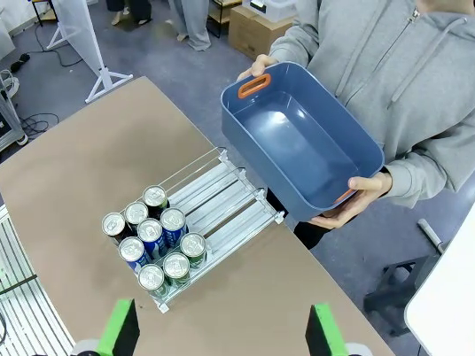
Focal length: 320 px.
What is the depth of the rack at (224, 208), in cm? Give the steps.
True size ≈ 26.1 cm
Opposite edges: (160, 183), (221, 261)
Apparent size = sqrt((221 - 160)^2 + (261 - 183)^2) = 99 px
Depth = focal length * true size / apparent size = 320 * 26.1 / 99 = 84.4 cm
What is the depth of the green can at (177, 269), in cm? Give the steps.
True size ≈ 5.0 cm
Opposite edges: (163, 269), (189, 269)
Apparent size = 189 - 163 = 26 px
Depth = focal length * true size / apparent size = 320 * 5.0 / 26 = 61.5 cm
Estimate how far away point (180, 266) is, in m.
0.611
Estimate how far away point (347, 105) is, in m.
0.580
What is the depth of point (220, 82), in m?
2.126
